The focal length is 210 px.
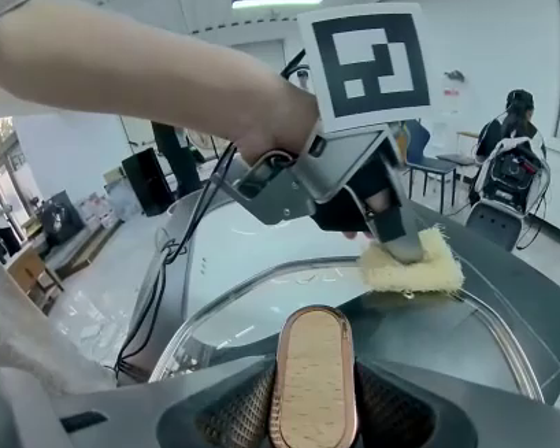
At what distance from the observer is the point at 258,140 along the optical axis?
13.1cm

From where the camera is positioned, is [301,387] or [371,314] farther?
[371,314]

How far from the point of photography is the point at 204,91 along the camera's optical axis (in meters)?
0.111

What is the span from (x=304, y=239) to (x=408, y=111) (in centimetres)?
26.2

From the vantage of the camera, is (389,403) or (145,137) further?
(145,137)

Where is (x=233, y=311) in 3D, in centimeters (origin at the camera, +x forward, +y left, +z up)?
(20.4, 5.1, -8.9)

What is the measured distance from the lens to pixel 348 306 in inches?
7.11

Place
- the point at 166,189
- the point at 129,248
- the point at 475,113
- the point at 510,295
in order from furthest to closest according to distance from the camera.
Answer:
1. the point at 166,189
2. the point at 129,248
3. the point at 475,113
4. the point at 510,295

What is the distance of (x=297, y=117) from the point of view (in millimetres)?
119

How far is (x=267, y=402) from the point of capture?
73mm

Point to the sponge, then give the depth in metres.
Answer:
[407,263], 0.156 metres

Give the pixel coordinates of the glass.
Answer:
(485, 339)

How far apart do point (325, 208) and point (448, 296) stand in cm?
15.2

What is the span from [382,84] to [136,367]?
0.311 m

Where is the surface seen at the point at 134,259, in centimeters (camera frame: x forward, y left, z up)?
(229.7, 176.5, -36.8)

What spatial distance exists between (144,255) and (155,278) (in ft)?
8.107

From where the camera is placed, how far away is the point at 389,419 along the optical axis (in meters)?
0.050

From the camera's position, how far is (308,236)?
339 mm

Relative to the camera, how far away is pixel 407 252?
0.147 meters
